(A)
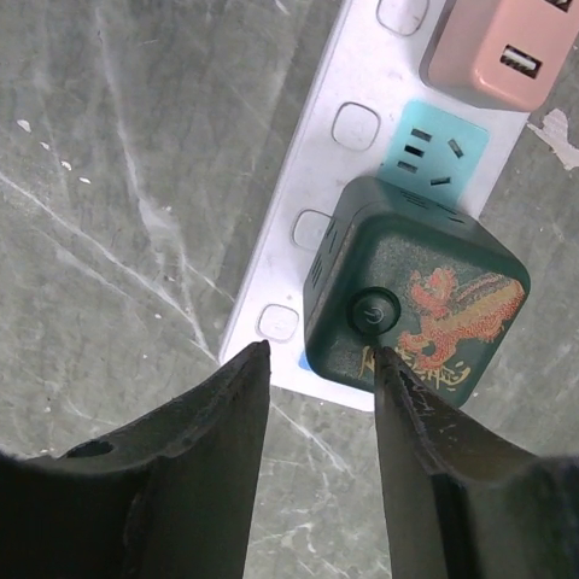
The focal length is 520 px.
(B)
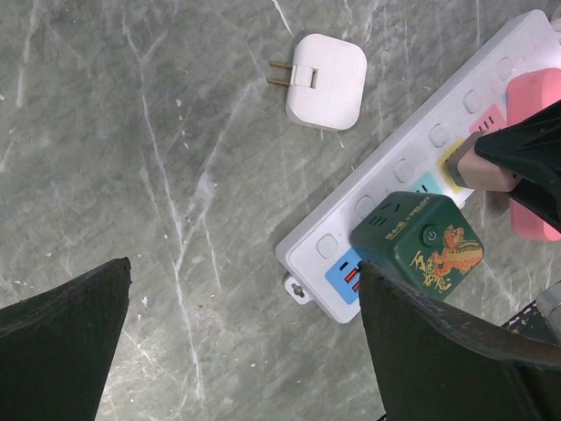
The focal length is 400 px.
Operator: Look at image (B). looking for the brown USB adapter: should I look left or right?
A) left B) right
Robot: B) right
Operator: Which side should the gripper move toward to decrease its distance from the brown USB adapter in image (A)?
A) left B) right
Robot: B) right
